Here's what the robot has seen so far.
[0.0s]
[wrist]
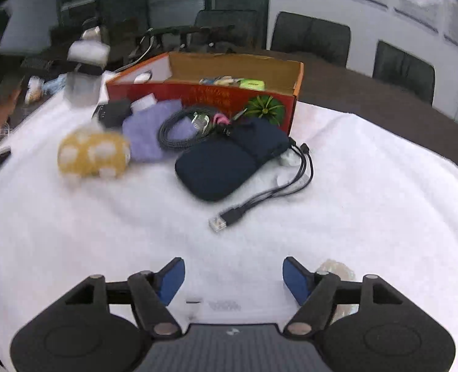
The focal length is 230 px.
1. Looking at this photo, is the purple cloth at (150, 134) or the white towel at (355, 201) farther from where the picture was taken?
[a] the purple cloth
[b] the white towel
a
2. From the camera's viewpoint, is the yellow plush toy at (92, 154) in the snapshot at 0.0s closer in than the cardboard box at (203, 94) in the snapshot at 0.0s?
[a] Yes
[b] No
a
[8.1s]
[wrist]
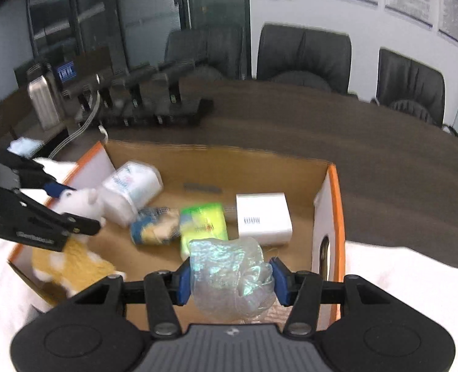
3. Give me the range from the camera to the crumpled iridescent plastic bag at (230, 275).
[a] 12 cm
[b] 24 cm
a
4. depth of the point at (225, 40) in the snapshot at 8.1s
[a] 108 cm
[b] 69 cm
a
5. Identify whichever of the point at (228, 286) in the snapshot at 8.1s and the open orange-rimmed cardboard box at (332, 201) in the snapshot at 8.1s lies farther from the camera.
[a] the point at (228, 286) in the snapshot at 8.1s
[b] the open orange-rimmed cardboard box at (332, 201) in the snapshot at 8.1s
b
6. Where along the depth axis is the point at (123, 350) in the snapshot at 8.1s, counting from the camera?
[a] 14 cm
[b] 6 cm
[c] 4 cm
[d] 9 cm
c
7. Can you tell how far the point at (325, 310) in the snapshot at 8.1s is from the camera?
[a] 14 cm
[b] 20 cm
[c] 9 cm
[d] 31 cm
a
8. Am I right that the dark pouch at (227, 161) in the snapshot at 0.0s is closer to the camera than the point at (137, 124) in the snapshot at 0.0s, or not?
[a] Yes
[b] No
a
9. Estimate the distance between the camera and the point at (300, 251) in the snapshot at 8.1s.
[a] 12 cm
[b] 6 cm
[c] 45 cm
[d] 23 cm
d
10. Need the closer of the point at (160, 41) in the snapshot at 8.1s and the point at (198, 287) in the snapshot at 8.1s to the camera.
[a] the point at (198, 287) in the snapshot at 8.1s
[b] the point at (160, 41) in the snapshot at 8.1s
a
